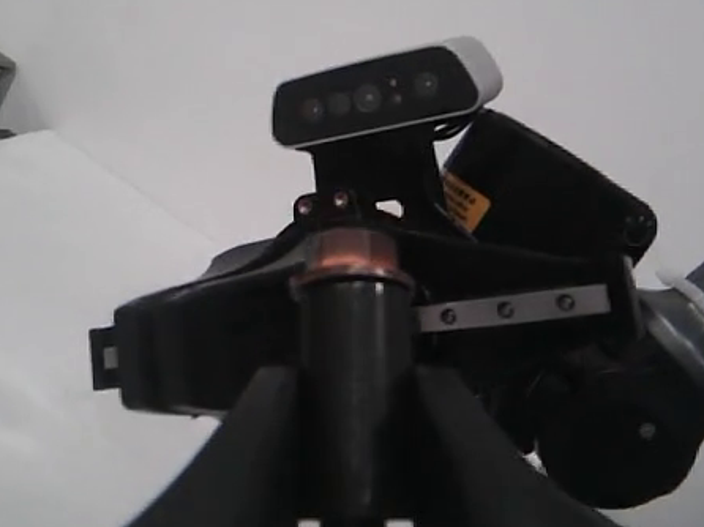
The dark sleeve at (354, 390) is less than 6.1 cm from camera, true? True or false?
False.
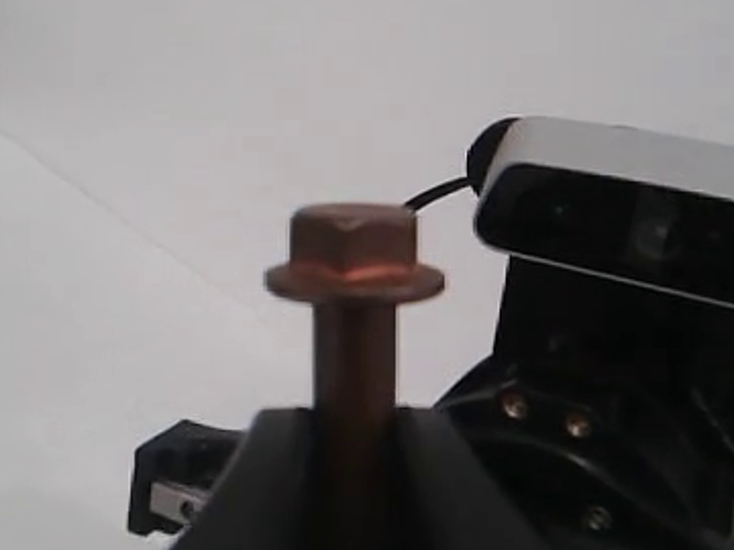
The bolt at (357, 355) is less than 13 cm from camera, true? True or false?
True.
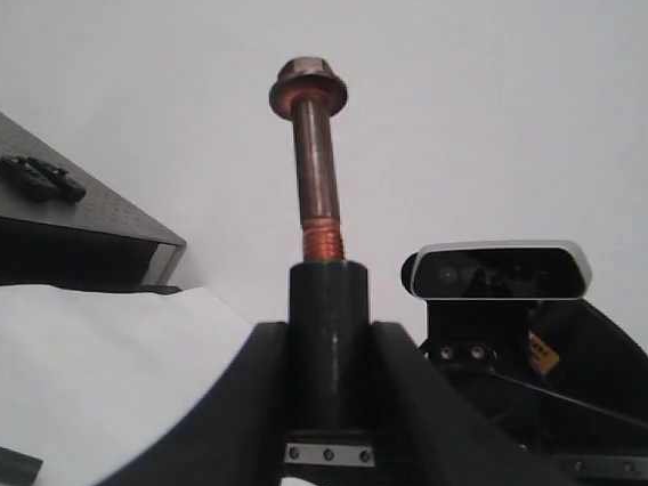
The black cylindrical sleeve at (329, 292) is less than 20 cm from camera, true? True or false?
True.
